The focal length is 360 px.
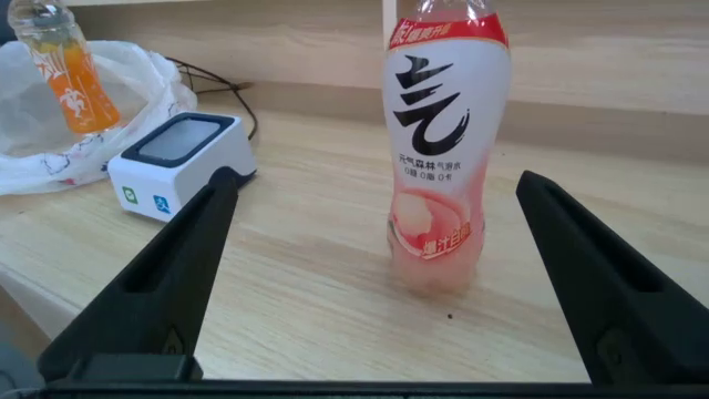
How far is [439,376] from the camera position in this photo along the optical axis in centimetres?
21.6

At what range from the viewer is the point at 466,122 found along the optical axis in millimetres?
178

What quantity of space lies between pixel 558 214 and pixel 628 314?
0.03 meters

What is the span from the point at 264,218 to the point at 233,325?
11.9cm

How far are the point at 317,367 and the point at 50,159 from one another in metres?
0.42

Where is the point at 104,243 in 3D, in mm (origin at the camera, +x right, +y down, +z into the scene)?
(-240, 40, 351)

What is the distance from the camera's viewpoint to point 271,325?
25.8cm

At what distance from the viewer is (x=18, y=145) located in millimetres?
540

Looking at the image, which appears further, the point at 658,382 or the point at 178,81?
the point at 178,81

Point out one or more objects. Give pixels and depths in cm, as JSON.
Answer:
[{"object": "bottle", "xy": [444, 155], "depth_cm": 19.0}]

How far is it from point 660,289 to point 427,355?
173mm

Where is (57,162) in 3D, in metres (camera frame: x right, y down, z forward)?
(-0.343, -0.046, 0.421)

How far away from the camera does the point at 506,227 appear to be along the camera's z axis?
310mm

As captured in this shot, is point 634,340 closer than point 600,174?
Yes

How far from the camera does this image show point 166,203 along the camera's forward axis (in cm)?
33.6

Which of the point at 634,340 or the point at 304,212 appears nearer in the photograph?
the point at 634,340

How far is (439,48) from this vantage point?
0.529 ft

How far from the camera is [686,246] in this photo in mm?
275
